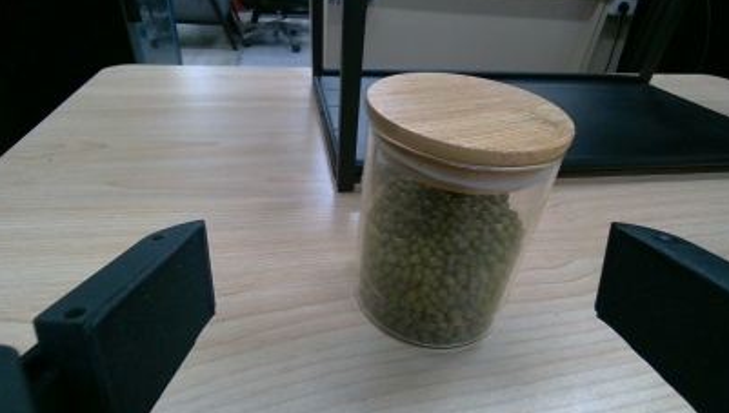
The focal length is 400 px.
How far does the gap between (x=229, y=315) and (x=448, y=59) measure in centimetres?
163.3

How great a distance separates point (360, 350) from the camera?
0.489 ft

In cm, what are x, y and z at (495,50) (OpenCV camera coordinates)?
(53.9, -64.2, 161.6)

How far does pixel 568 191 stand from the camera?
258 mm

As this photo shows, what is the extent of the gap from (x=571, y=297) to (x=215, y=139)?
0.805 ft

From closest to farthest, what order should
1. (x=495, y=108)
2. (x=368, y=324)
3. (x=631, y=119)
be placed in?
(x=495, y=108)
(x=368, y=324)
(x=631, y=119)

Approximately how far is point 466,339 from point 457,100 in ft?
0.293

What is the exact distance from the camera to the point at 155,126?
0.296 meters

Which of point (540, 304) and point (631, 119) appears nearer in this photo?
point (540, 304)

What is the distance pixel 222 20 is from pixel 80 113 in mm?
3018

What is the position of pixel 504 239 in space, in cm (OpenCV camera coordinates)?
(4.4, 1.0, 12.4)

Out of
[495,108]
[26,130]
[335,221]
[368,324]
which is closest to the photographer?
[495,108]

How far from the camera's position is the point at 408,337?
0.495ft

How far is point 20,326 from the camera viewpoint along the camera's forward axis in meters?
0.147

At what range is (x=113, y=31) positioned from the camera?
104.5cm

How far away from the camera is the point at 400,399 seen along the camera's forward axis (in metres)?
0.134

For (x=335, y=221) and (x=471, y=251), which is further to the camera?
(x=335, y=221)

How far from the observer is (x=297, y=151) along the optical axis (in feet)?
0.912

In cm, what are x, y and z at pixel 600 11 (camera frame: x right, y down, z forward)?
(95.8, -78.7, 158.3)

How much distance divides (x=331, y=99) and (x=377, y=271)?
22.7 centimetres

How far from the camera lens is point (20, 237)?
18.7 centimetres

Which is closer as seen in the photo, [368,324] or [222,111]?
[368,324]

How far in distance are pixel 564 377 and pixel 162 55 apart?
70.44 inches
